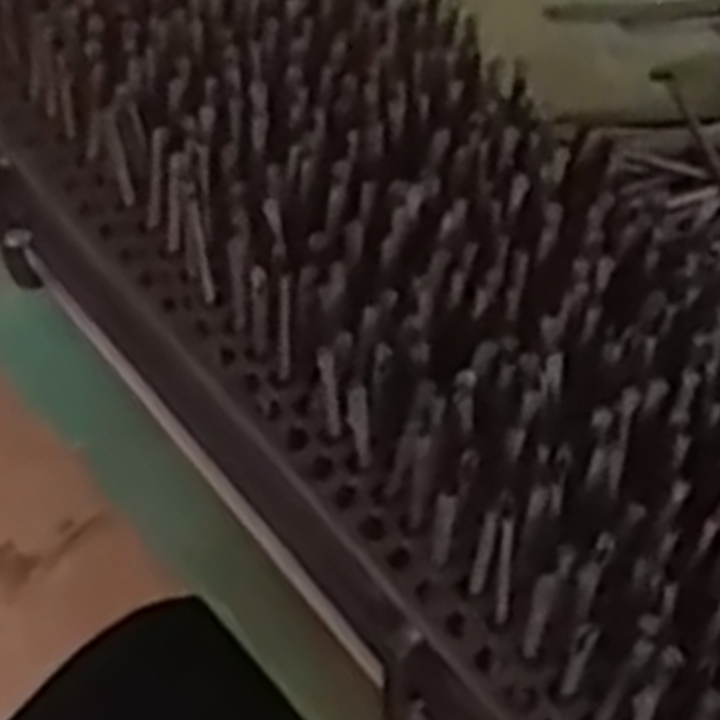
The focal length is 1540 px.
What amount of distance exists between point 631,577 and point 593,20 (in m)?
0.332

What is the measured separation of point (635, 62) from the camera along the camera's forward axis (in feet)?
2.013

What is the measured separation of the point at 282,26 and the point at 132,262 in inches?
3.37

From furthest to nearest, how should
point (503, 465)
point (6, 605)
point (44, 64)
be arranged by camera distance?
1. point (6, 605)
2. point (44, 64)
3. point (503, 465)

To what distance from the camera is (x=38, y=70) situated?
48.6 cm

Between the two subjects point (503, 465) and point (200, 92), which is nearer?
point (503, 465)

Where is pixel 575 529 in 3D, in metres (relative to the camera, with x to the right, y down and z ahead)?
(0.052, 0.041, 0.377)

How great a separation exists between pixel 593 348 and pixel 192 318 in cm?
12.4

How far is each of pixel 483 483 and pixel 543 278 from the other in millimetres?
62

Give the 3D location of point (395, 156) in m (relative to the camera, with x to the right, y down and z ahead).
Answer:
(0.010, -0.058, 0.437)

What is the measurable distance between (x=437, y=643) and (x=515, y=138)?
0.470ft

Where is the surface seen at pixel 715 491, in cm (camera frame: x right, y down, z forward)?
(8.6, 3.2, 37.7)

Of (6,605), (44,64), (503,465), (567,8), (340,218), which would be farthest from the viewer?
(6,605)

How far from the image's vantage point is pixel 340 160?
43.5 cm

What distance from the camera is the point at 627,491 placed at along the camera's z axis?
378 millimetres

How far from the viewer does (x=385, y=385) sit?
0.405 meters

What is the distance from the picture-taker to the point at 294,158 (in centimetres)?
43.6

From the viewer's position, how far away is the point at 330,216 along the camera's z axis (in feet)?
1.389

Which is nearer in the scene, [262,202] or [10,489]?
[262,202]

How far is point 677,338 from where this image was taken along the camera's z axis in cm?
40.0

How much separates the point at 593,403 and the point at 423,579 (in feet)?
0.218

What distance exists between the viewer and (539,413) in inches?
15.39

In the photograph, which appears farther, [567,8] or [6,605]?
[6,605]
